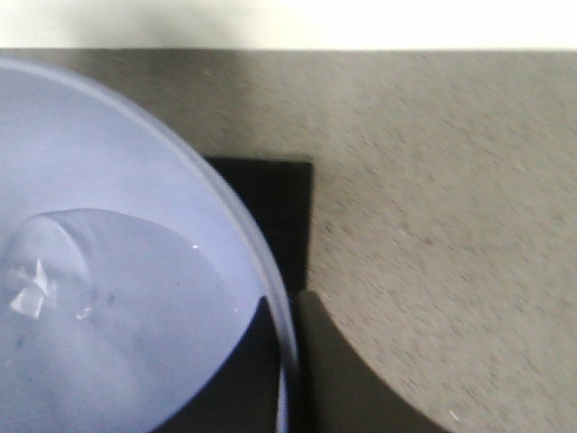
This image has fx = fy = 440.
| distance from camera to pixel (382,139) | 15 in |
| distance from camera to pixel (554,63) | 15 in |
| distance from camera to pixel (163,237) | 6 in |
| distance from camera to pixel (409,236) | 14 in |
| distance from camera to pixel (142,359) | 6 in |
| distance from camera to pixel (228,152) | 15 in |
